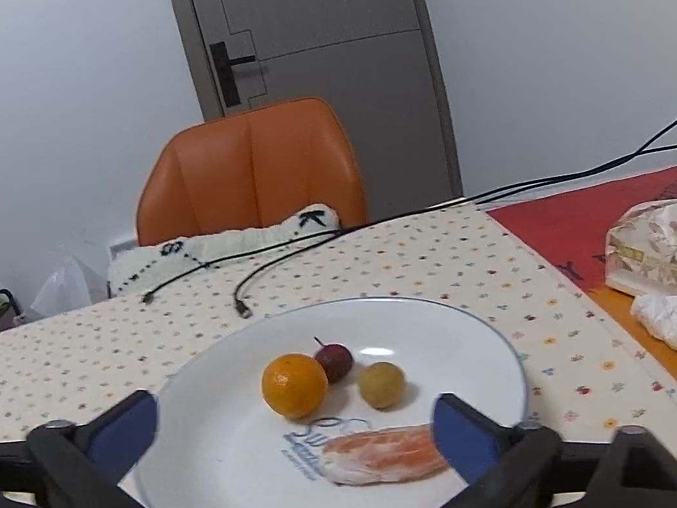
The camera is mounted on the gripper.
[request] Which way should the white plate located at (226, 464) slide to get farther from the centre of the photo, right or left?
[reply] left
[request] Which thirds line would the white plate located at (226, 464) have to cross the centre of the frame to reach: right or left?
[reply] right
